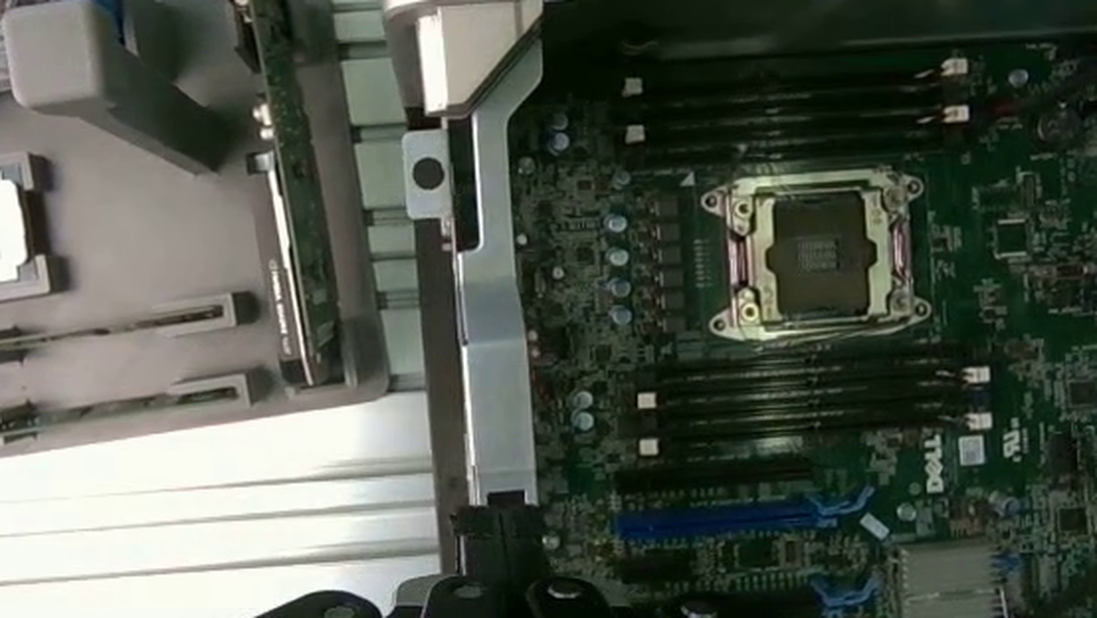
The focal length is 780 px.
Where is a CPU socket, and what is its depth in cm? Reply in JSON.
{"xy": [816, 240], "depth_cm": 35.2}
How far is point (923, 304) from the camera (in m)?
0.355
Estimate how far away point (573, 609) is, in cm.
10.4
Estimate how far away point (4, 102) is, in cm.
35.8
